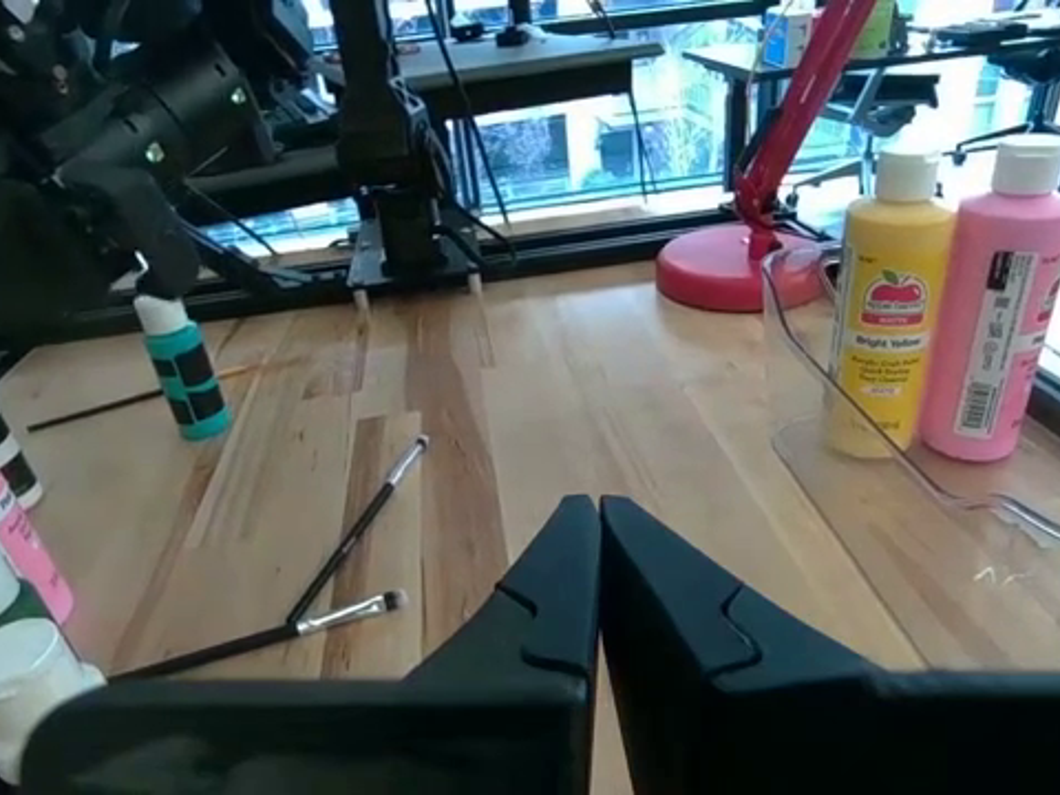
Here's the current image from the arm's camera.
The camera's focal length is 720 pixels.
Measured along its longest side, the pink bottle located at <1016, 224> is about 16.7 centimeters.
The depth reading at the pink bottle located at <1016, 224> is 32.4 centimeters.
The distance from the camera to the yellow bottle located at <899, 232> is 33.4 centimeters.
